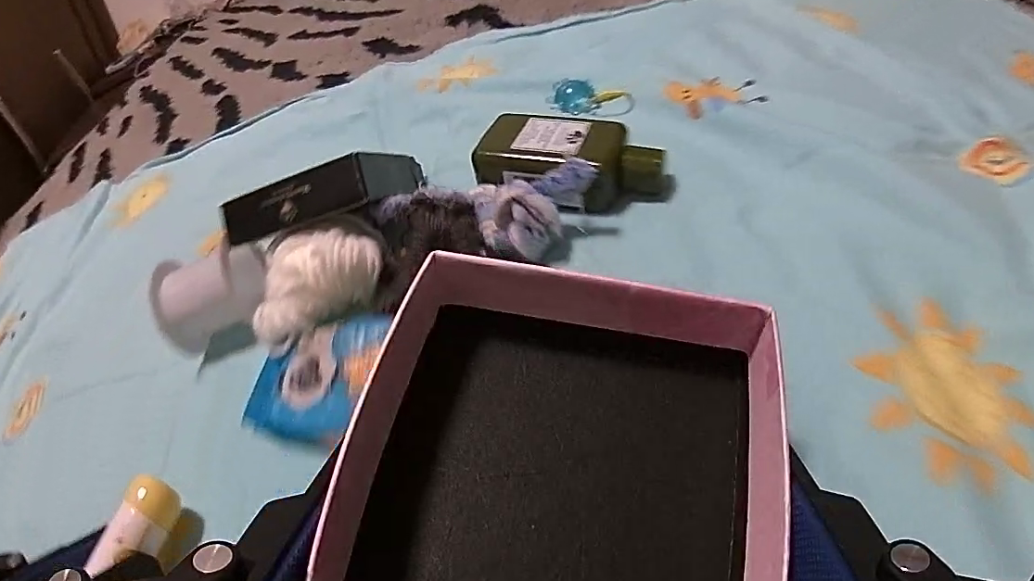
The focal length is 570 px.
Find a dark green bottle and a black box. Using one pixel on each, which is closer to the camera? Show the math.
Dark green bottle: pixel (518, 145), depth ≈ 24.3 cm
Black box: pixel (359, 179), depth ≈ 21.1 cm
Compare the depths: 21.1 < 24.3
Answer: black box
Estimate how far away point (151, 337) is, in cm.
25.3
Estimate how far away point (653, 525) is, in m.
0.10
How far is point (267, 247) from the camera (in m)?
0.22
